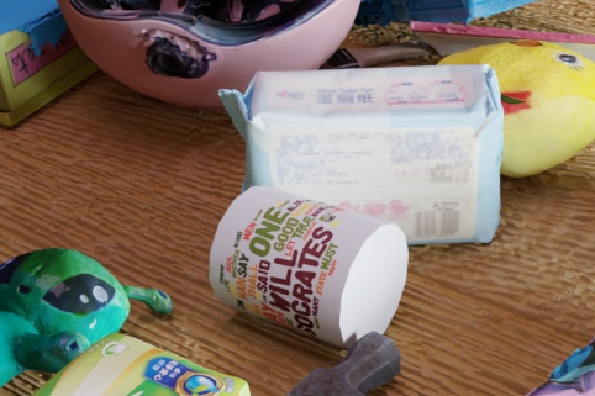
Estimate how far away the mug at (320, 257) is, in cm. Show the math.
Edge pixels: (213, 239), (402, 296)
Real size ≈ 11.6 cm
Size in the image = sqrt((402 - 213)^2 + (296 - 239)^2) = 197 px
Focal length ≈ 1130 px
Depth = focal length * real size / size in the image = 1130 * 11.6 / 197 = 66.5 cm
